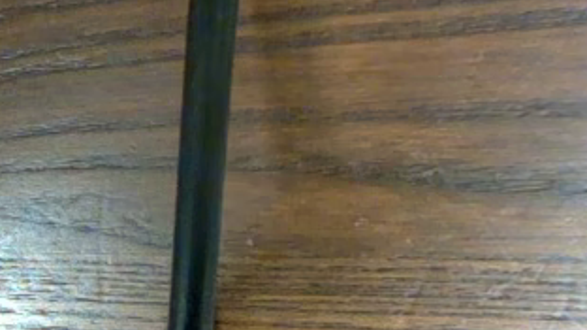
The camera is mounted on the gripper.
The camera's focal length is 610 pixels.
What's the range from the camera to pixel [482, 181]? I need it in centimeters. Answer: 8.4 cm
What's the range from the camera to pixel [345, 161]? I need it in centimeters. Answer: 8.4 cm
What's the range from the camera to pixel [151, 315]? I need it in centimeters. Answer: 9.5 cm
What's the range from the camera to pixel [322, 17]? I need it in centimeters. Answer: 7.8 cm
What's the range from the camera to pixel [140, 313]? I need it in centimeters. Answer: 9.5 cm
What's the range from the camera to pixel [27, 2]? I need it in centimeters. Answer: 8.0 cm
